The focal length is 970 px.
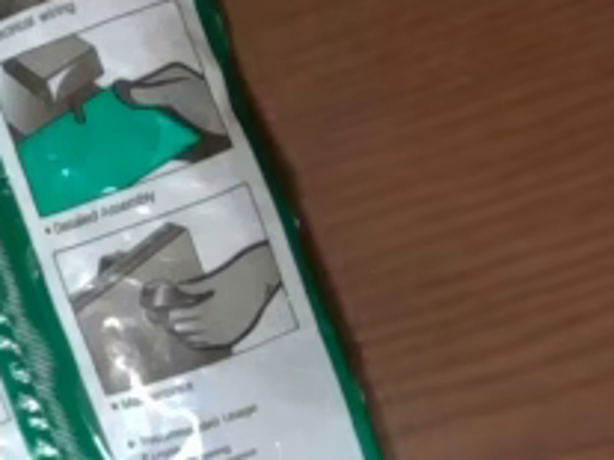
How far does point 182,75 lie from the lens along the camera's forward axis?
0.23 m

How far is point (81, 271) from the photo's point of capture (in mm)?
229

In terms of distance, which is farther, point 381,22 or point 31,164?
point 381,22

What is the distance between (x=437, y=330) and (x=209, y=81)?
3.53 inches

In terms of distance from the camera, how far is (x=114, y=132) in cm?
22.4

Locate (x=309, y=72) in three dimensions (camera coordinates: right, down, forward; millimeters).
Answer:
(0, -39, 249)

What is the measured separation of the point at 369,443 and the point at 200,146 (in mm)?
87

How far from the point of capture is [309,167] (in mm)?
253

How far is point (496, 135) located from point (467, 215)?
21 mm

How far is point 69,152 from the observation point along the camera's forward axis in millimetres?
224

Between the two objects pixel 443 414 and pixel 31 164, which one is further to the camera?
pixel 443 414

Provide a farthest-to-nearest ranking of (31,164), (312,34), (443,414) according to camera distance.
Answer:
(443,414) > (312,34) > (31,164)

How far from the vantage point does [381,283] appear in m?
0.26

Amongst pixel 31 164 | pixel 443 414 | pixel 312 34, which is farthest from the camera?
pixel 443 414

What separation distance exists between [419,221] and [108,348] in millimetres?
86

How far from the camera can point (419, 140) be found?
255mm

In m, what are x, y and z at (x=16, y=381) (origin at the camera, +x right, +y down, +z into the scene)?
(-0.072, 0.038, 0.233)

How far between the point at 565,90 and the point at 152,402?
0.419 feet

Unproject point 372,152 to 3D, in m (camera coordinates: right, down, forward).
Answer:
(0.015, -0.020, 0.254)

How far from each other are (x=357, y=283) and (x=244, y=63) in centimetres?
6.4

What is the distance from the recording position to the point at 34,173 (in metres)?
0.22

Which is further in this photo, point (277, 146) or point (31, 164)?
point (277, 146)

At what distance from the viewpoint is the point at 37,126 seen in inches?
8.74
